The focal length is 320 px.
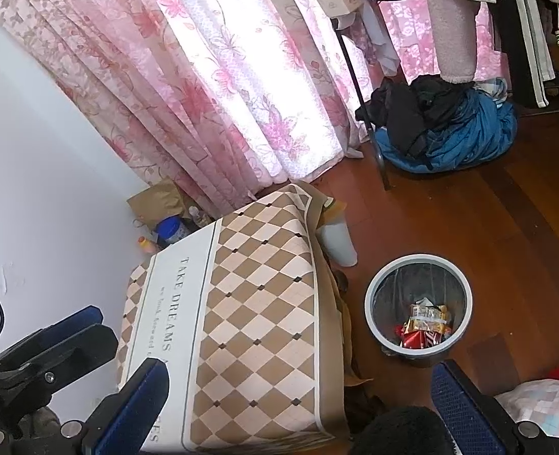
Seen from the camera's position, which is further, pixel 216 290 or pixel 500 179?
pixel 500 179

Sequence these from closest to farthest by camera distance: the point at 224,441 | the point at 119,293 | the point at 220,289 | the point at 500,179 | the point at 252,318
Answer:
the point at 224,441 → the point at 252,318 → the point at 220,289 → the point at 500,179 → the point at 119,293

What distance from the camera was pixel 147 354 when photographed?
0.665 m

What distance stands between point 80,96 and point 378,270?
1.259 m

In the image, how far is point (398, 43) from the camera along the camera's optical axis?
3.616 feet

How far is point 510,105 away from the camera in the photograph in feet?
2.977

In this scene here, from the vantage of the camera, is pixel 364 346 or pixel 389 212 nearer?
pixel 364 346

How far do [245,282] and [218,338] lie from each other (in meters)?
0.130

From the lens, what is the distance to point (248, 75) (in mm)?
1054

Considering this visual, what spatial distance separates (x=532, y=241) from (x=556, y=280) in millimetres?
161

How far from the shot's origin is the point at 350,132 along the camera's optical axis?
1328mm

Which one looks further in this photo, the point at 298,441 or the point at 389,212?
the point at 389,212

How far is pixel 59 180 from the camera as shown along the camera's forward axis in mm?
1099

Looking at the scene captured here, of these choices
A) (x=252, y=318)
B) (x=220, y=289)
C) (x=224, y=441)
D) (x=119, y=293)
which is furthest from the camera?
(x=119, y=293)

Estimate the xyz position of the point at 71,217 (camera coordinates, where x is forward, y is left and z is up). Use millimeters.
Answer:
(1105, 862, 73)

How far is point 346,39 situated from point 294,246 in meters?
0.834

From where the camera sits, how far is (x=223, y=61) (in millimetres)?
998

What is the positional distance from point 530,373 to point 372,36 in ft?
3.843

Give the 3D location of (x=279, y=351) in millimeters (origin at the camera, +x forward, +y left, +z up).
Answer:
(521, 1, -216)

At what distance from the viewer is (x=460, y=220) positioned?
3.173 feet

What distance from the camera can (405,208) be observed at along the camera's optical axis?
3.629 feet

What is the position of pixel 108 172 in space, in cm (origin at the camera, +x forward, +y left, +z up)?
(136.5, 82.7, 28.9)

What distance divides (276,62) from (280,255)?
0.774 meters
